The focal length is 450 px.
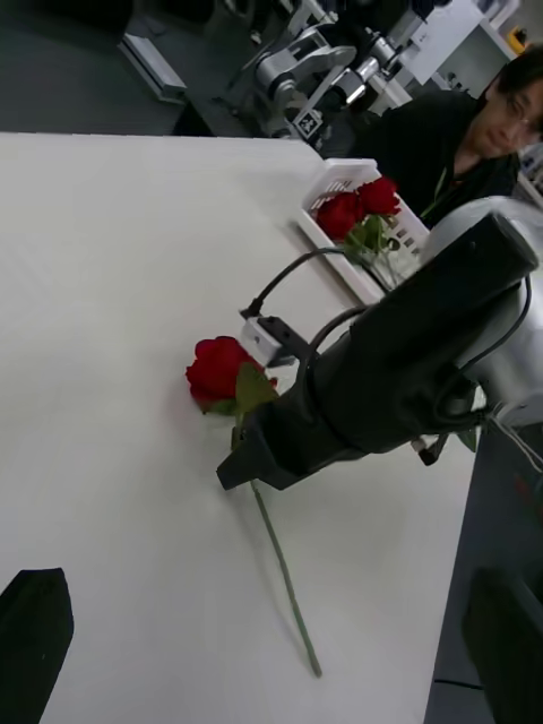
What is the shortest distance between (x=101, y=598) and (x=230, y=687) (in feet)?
0.380

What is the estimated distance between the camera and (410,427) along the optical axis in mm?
265

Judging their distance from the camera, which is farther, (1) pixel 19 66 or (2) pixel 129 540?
(1) pixel 19 66

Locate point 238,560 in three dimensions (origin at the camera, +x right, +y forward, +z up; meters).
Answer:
(-0.026, 0.377, -0.170)

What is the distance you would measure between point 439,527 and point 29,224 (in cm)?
59.7

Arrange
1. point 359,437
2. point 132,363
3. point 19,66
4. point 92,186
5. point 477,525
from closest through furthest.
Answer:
point 359,437
point 132,363
point 92,186
point 19,66
point 477,525

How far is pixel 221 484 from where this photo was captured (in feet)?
1.339

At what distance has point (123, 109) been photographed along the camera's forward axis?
2.101 meters

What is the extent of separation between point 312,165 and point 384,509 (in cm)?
81.6

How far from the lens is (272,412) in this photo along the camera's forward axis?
33.2cm

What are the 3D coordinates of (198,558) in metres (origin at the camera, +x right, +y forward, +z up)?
(-0.057, 0.357, -0.159)

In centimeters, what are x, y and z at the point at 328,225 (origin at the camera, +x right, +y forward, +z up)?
(10.8, 80.3, 24.8)

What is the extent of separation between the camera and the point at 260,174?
0.825 metres

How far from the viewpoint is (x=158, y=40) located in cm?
273.5

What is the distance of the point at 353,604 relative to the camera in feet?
1.400

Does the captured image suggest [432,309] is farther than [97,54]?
No

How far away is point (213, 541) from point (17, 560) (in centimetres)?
14.8

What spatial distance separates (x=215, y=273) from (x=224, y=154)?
1.052ft

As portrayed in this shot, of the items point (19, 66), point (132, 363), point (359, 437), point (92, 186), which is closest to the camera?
point (359, 437)

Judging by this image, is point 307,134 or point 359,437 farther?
point 307,134

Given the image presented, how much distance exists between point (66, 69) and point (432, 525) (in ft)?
7.776

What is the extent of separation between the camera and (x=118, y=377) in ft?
1.319

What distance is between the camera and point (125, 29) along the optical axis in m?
2.410
